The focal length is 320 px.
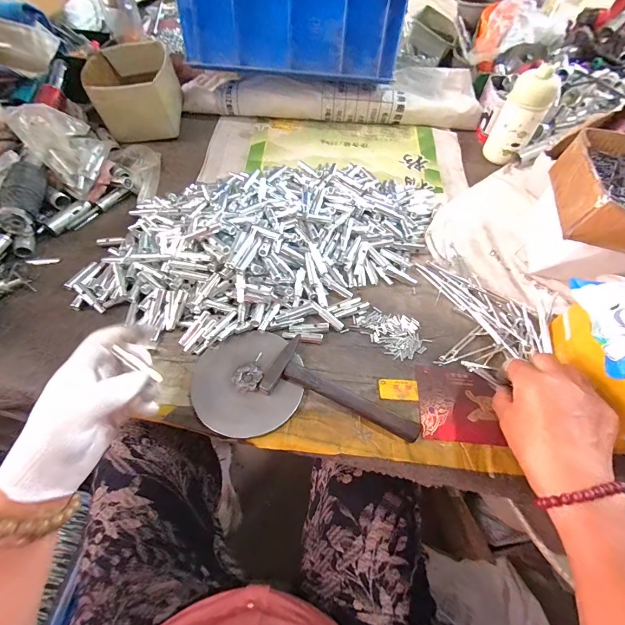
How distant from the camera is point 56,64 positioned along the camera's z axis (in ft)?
1.955

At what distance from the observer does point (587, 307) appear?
323mm

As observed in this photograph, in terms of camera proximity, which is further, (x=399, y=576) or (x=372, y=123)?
(x=372, y=123)

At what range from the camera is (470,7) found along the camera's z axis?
78.5cm

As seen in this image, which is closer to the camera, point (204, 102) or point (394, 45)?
point (394, 45)

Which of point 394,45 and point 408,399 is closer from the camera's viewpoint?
point 408,399

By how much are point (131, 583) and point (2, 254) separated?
46.2 centimetres

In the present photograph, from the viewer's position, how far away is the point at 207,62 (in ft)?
1.907

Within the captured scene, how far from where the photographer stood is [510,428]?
308 mm

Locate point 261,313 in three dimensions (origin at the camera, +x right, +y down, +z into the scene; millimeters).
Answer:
(-64, 1, 408)

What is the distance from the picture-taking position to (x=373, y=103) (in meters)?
0.640

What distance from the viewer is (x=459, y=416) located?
0.363 m

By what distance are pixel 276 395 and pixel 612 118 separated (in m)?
0.652

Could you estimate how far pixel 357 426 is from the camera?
13.96 inches

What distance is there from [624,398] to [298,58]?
0.677 m

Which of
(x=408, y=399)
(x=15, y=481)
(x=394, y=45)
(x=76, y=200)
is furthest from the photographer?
(x=394, y=45)

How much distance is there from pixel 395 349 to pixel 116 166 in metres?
0.537

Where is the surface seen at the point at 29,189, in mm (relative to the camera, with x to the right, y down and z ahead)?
(-404, -176, 461)

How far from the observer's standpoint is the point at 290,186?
1.796 ft

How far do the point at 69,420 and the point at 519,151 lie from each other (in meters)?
0.760

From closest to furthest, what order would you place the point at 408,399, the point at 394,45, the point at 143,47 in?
1. the point at 408,399
2. the point at 394,45
3. the point at 143,47

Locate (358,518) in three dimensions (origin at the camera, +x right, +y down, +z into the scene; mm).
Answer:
(59, 261, 411)

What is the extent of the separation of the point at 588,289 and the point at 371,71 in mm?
511
